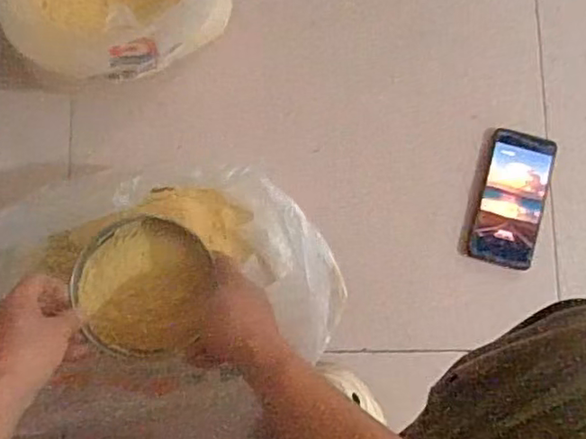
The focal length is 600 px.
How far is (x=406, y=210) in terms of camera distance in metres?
0.755

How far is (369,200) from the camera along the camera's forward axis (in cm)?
75.8

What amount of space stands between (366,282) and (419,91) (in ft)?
0.826

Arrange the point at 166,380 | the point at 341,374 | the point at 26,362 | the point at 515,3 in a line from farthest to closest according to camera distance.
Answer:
the point at 515,3
the point at 341,374
the point at 166,380
the point at 26,362

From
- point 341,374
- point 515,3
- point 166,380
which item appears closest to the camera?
point 166,380

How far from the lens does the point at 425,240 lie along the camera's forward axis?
753mm

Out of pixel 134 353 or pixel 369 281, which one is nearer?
pixel 134 353

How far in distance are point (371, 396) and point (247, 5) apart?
51.2 cm

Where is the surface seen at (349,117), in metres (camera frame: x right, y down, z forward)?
(0.072, -0.130, 0.763)

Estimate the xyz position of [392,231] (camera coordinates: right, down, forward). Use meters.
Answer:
(0.123, 0.015, 0.756)

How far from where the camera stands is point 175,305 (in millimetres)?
605

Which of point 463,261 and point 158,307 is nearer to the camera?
point 158,307

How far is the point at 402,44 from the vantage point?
2.521 ft

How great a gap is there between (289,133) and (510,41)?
307 mm

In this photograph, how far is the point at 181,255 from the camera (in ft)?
2.005

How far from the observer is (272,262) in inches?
28.66

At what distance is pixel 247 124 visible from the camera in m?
0.769

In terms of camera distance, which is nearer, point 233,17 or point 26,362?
point 26,362

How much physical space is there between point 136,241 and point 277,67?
0.309 metres

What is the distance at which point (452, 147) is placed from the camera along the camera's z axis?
755 mm

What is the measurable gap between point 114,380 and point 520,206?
1.691 feet

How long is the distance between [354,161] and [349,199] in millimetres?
48

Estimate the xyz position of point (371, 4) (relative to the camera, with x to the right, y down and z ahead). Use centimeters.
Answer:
(10.1, -27.9, 77.2)
